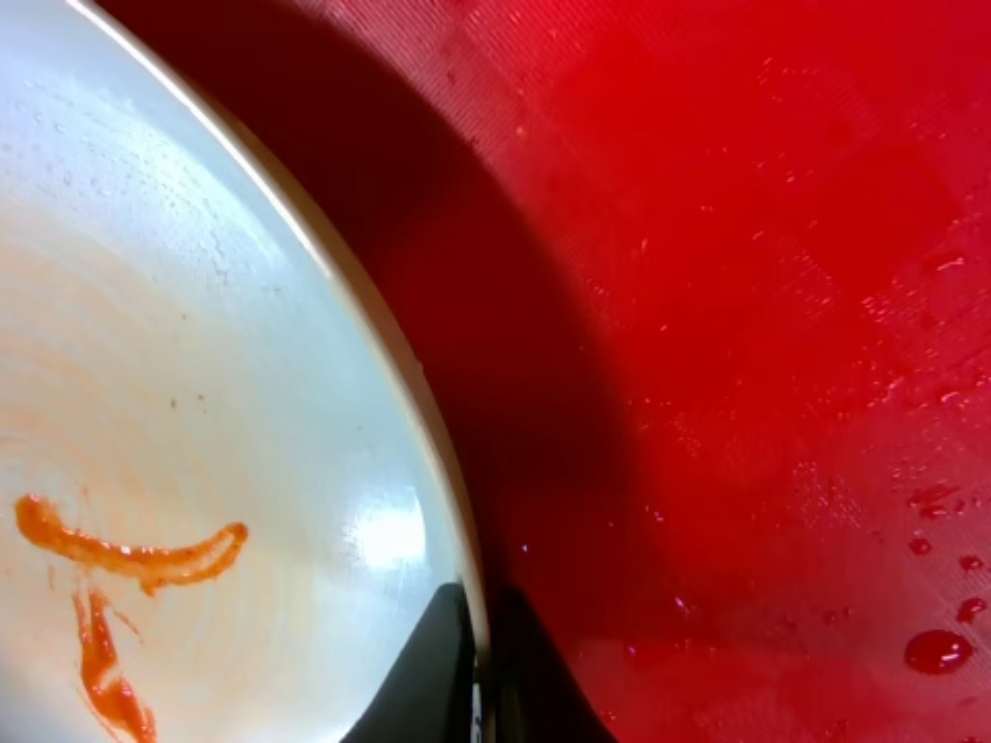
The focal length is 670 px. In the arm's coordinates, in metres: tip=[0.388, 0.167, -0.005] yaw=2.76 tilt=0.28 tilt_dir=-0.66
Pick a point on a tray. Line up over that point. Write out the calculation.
Tray: pixel (818, 310)
Where the gripper would land: (485, 600)
Gap right in the picture ≈ 0.037 m
Gap up in the picture ≈ 0.046 m
Picture right, in the arm's axes = (cos(yaw), sin(yaw)) = (cos(2.76), sin(2.76)) = (-0.928, 0.372)
Picture up, in the arm's axes = (-sin(yaw), cos(yaw)) = (-0.372, -0.928)
Move = gap right · picture right + gap up · picture up = 0.037 · (-0.928, 0.372) + 0.046 · (-0.372, -0.928) = (-0.051, -0.029) m
New position = tip + move = (0.388, 0.167) + (-0.051, -0.029) = (0.337, 0.138) m
Distance to move = √((-0.051)² + (-0.029)²) = 0.059 m
Lined up to begin with (within 0.02 m)? 0.059 ≥ 0.02, so no
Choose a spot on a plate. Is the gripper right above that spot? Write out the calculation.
Plate: pixel (73, 372)
Where the gripper would land: (485, 600)
Gap right in the picture ≈ -0.066 m
Gap up in the picture ≈ 0.028 m
Picture right, in the arm's axes = (cos(yaw), sin(yaw)) = (cos(2.76), sin(2.76)) = (-0.928, 0.372)
Picture up, in the arm's axes = (-sin(yaw), cos(yaw)) = (-0.372, -0.928)
Move = gap right · picture right + gap up · picture up = -0.066 · (-0.928, 0.372) + 0.028 · (-0.372, -0.928) = (0.051, -0.051) m
New position = tip + move = (0.388, 0.167) + (0.051, -0.051) = (0.439, 0.116) m
Distance to move = √(0.051² + (-0.051)²) = 0.072 m
Lined up (within 0.02 m)? 0.072 ≥ 0.02, so no
